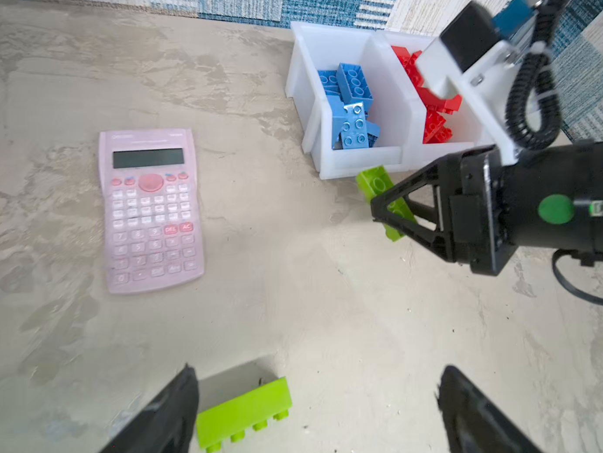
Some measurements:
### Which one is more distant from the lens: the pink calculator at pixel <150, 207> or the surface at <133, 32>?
The surface at <133, 32>.

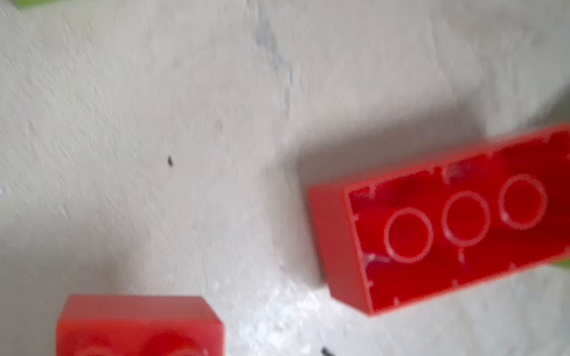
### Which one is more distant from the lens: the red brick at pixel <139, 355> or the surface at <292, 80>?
The surface at <292, 80>.

